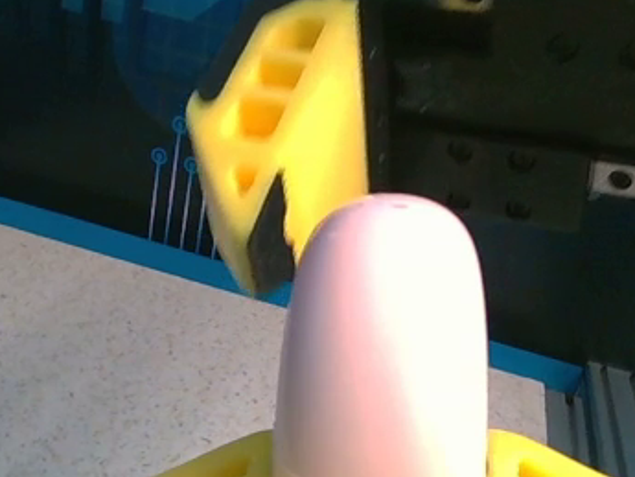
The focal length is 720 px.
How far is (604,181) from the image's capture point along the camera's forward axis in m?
0.171

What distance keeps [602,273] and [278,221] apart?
0.609 meters

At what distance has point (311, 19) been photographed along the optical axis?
14.7 cm

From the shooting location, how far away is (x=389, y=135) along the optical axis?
7.16 inches

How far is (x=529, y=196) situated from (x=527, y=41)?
0.041 meters

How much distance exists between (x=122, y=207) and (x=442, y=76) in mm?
662

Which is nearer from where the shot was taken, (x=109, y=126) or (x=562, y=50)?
(x=562, y=50)

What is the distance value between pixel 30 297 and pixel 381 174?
53.4 centimetres

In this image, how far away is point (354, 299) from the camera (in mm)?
64

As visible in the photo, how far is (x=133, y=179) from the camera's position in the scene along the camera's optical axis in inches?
30.42

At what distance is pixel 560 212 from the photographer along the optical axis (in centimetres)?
17.8

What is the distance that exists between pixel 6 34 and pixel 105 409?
43.1 centimetres

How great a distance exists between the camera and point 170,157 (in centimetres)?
75.1

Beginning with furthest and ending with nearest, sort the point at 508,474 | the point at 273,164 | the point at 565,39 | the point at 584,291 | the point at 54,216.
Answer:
the point at 54,216 → the point at 584,291 → the point at 565,39 → the point at 273,164 → the point at 508,474

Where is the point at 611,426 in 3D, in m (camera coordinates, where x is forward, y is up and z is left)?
(0.614, -0.164, -0.258)

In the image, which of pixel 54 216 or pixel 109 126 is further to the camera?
pixel 54 216

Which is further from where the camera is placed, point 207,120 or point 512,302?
point 512,302

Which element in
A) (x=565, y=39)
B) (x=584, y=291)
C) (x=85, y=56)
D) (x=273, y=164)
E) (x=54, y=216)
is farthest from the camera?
(x=54, y=216)

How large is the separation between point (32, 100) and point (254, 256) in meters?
0.723

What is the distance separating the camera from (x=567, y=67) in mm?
156

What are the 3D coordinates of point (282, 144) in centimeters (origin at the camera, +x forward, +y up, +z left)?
(12.9, 1.7, 0.6)

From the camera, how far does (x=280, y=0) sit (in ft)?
0.502

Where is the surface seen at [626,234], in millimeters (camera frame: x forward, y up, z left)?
(650, 3, -289)
